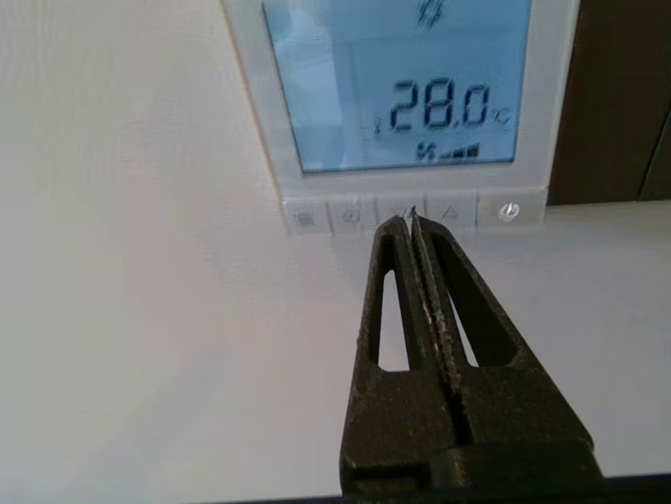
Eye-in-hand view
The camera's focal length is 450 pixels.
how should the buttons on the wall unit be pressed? gently, one at a time
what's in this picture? a black gripper is pointing at a white wall-mounted thermostat with a lit blue screen and a row of buttons beneath it.
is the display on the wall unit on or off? it's on, with its screen lit up.
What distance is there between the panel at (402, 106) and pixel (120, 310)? 166mm
